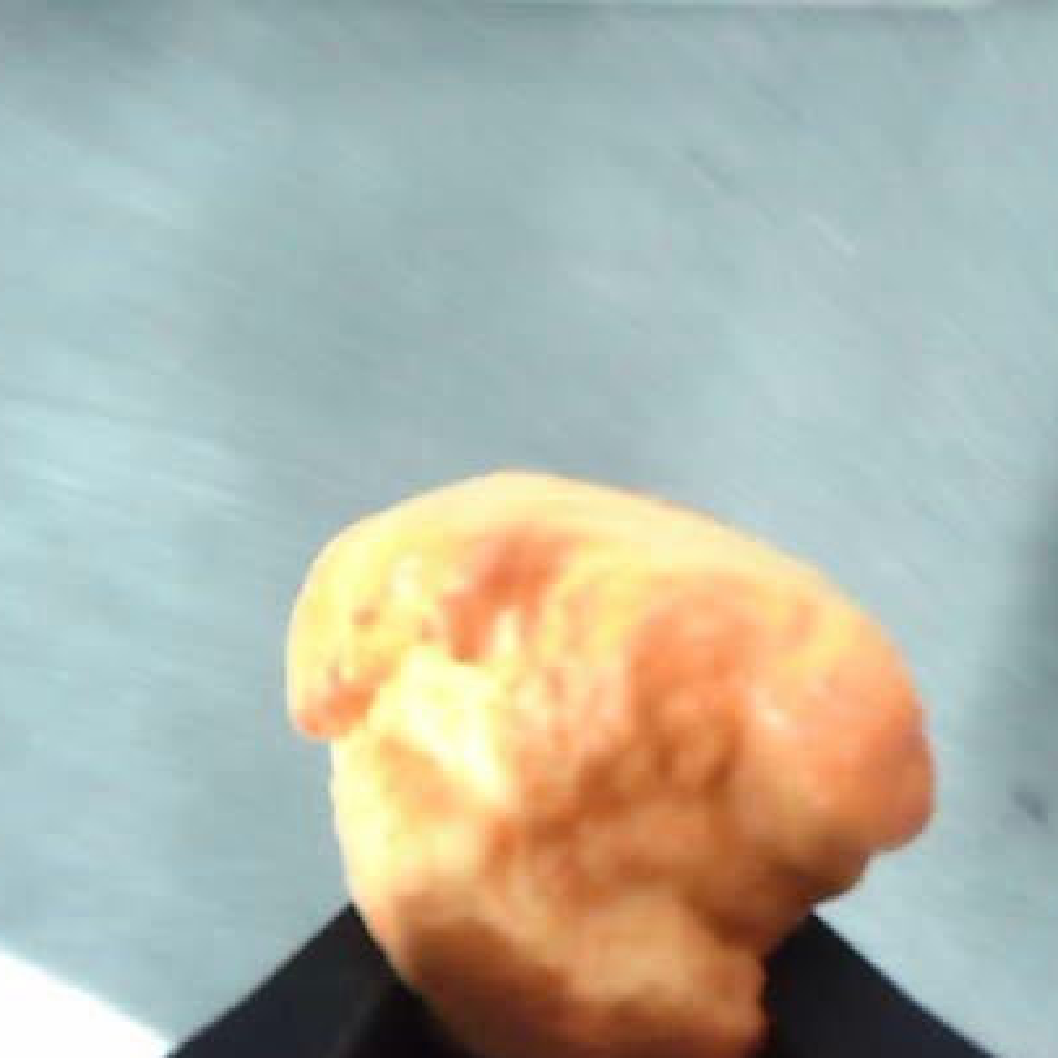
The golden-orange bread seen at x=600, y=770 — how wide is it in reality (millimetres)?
approximately 45 mm
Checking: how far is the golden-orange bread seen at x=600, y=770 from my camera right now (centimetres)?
approximately 7.8 cm
